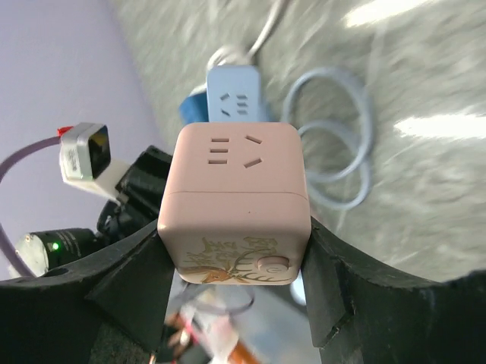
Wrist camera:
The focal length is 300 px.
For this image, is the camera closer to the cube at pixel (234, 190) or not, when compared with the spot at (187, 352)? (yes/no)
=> yes
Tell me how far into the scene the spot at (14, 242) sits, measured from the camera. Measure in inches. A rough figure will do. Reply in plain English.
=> Measured from the camera, the spot at (14, 242) is 29 in away.
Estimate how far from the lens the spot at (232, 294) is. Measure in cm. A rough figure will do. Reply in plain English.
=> The camera sees the spot at (232, 294) at a depth of 90 cm.
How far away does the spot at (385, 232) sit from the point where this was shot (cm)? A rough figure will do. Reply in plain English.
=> The camera sees the spot at (385, 232) at a depth of 33 cm.
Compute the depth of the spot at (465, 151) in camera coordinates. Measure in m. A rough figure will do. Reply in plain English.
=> The distance from the camera to the spot at (465, 151) is 0.23 m.
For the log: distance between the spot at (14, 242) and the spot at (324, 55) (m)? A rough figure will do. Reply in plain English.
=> The segment joining the spot at (14, 242) and the spot at (324, 55) has a length of 0.84 m.
